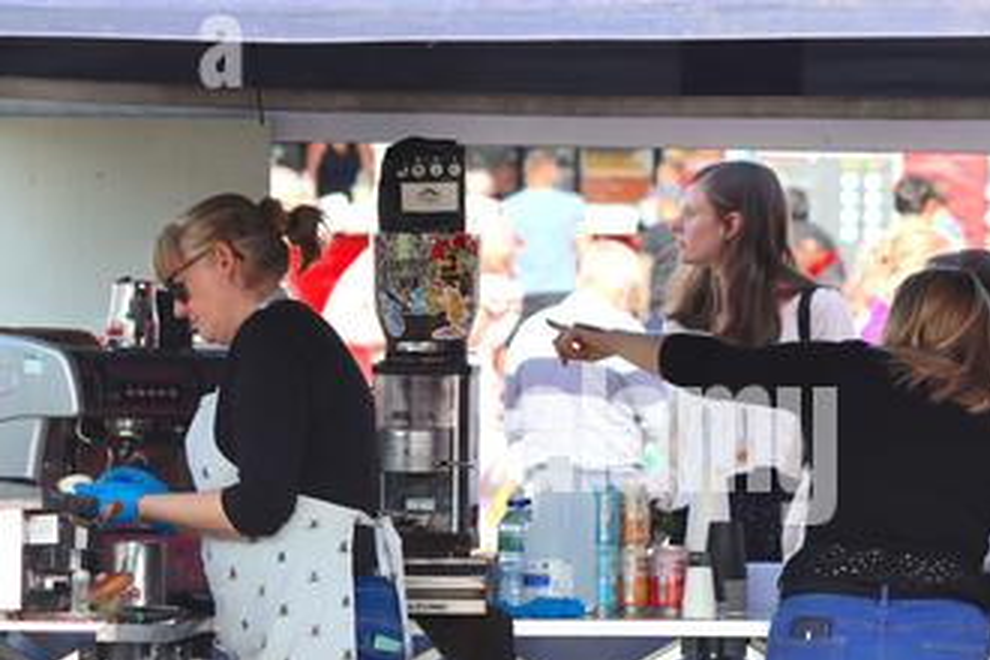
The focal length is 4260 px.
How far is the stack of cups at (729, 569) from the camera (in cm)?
975.8
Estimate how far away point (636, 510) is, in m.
10.03
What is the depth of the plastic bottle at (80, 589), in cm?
895.7
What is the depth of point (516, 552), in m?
9.96
